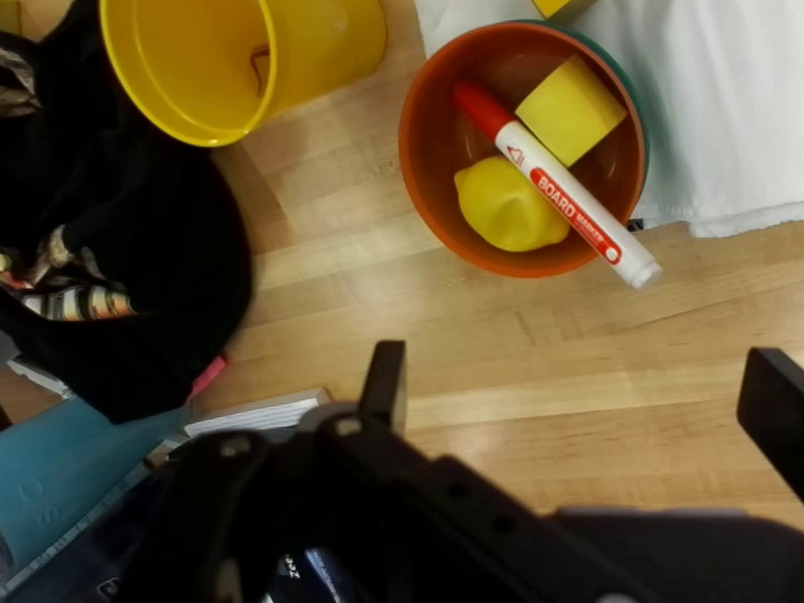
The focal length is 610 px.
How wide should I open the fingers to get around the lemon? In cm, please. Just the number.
6
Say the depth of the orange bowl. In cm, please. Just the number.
32
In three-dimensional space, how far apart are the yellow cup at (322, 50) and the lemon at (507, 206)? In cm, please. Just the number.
11
